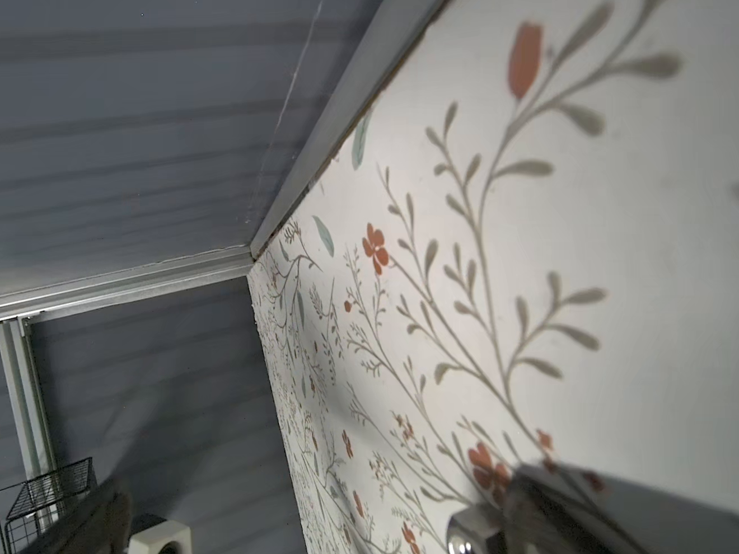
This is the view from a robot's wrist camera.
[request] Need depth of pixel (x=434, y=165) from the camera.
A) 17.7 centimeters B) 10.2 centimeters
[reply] B
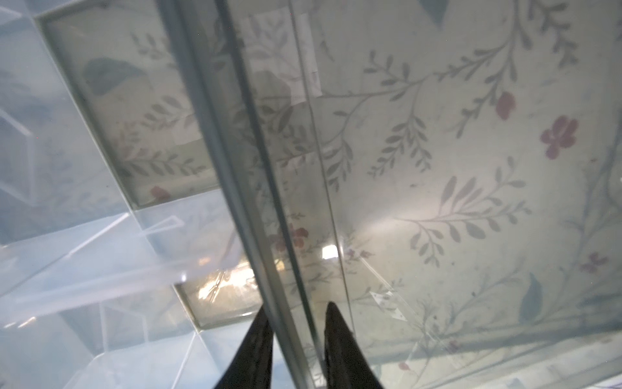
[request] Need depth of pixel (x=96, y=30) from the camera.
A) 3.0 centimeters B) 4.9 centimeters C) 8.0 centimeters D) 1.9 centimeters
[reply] C
